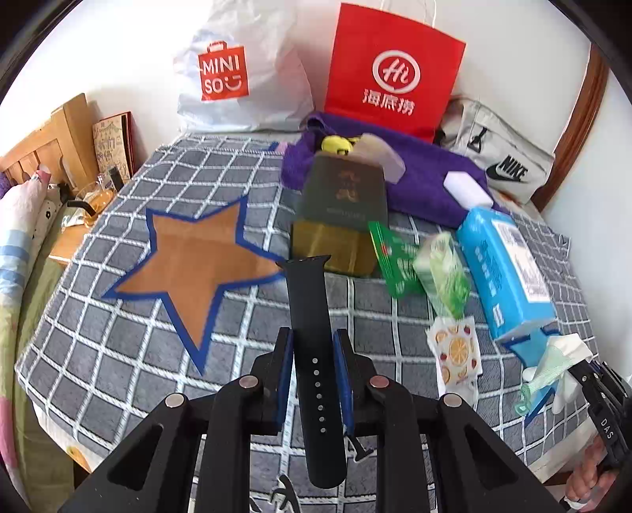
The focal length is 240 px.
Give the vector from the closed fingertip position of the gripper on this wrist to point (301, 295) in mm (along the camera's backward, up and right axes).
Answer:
(-2, 23, -5)

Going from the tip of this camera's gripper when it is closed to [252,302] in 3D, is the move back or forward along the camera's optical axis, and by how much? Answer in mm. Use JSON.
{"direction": "forward", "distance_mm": 70}

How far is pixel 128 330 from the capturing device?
165mm

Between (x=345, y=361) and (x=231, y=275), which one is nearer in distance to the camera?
(x=345, y=361)

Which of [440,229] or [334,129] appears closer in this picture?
[440,229]

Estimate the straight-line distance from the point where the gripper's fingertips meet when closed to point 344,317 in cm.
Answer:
7.8

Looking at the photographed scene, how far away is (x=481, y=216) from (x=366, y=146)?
19.1 cm

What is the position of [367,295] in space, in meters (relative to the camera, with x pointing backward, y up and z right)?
(-0.219, -0.019, 0.051)

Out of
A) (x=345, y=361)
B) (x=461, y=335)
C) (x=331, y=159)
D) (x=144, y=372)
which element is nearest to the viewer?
(x=345, y=361)

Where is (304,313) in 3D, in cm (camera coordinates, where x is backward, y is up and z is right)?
(-12.8, -2.1, -0.4)

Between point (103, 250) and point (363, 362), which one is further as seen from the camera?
point (103, 250)

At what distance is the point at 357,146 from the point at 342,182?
5.66 inches

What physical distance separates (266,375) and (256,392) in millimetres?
11

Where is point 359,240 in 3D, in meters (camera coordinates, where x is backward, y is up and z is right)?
(-0.188, 0.027, 0.037)

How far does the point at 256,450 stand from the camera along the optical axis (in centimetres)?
13.6

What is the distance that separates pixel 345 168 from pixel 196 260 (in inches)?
6.73

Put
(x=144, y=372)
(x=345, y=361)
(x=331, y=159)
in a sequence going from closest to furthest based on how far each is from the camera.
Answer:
(x=345, y=361)
(x=144, y=372)
(x=331, y=159)

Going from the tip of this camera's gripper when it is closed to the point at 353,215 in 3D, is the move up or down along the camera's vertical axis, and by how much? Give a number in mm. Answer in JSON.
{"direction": "up", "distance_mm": 82}

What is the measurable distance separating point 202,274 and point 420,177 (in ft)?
1.162

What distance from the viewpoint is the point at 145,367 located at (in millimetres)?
153

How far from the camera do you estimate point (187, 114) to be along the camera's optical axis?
0.335 m

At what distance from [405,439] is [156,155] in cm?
44.9

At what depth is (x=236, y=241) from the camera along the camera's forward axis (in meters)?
0.234

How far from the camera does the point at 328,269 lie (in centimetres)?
22.7

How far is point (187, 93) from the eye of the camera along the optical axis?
290 millimetres

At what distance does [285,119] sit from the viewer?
1.161ft

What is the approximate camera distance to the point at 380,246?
6.31 inches
